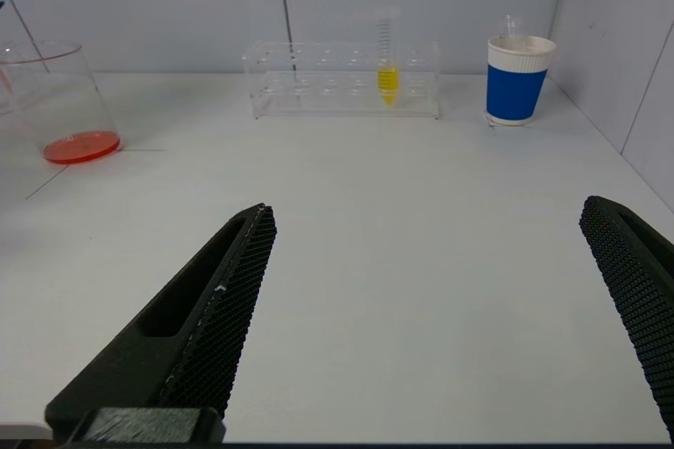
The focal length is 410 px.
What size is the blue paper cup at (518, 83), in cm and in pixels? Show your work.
True size ≈ 11.0 cm
Edge pixels: (516, 125), (522, 35)
Size in pixels = √((522 - 516)² + (125 - 35)²) = 90 px
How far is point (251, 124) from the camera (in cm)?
50.3
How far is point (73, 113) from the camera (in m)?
0.400
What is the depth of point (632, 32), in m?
0.423
